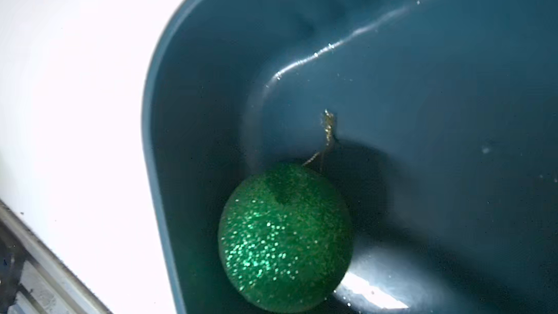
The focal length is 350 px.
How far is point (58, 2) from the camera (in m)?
0.277
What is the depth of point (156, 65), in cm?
13.7
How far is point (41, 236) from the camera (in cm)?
29.5
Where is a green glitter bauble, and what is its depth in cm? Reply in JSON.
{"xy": [285, 227], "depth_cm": 13.8}
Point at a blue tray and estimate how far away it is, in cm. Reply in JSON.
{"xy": [515, 18], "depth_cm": 13.8}
